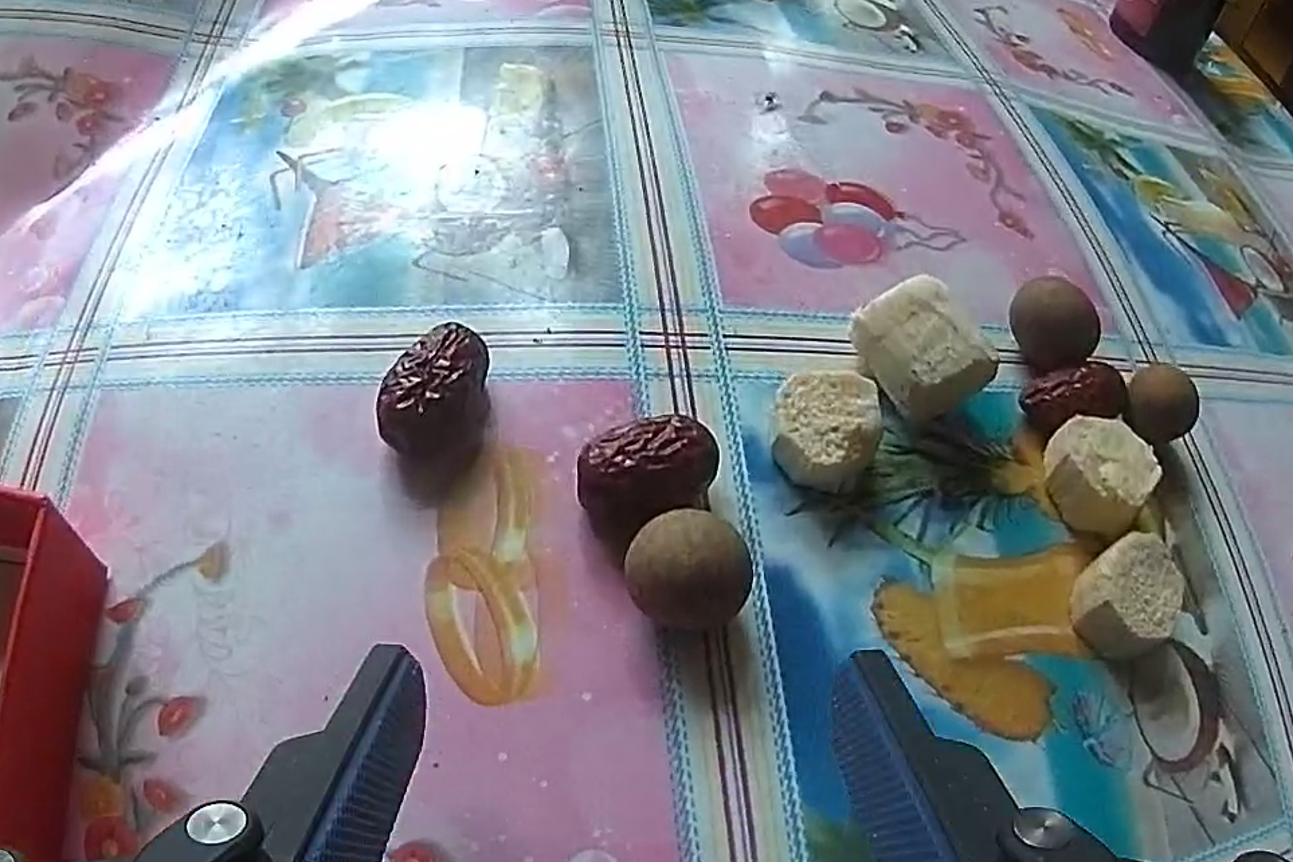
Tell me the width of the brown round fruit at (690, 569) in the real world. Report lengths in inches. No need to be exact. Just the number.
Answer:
1
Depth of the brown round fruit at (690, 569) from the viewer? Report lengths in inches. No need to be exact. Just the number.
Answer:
6
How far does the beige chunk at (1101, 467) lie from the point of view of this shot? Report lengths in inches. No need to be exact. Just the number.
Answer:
7
